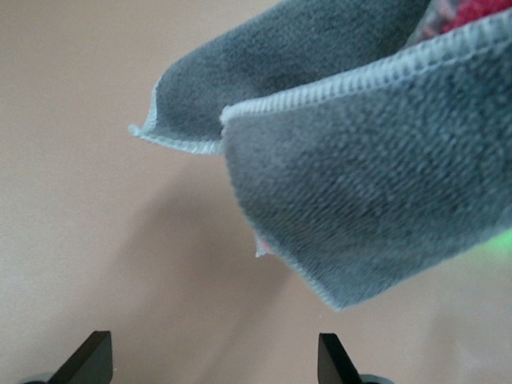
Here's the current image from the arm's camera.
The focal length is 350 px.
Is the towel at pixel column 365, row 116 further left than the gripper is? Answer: nope
